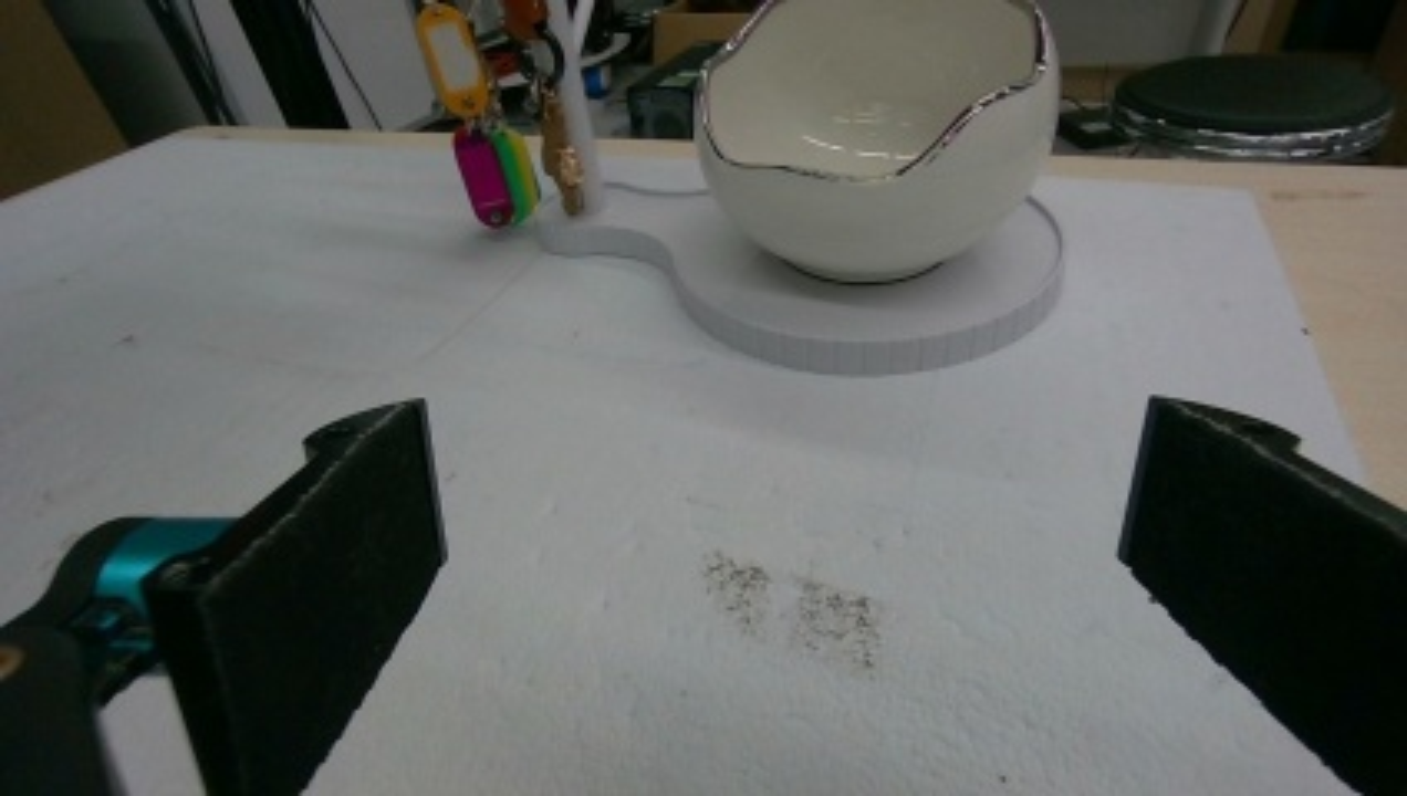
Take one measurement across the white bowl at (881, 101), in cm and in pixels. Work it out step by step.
True span ≈ 12.2 cm
Edge pixels: (698, 140), (1050, 140)
Apparent span = 1050 - 698 = 352 px
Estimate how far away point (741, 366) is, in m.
0.278
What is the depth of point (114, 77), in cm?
166.9
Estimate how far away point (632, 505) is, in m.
0.227
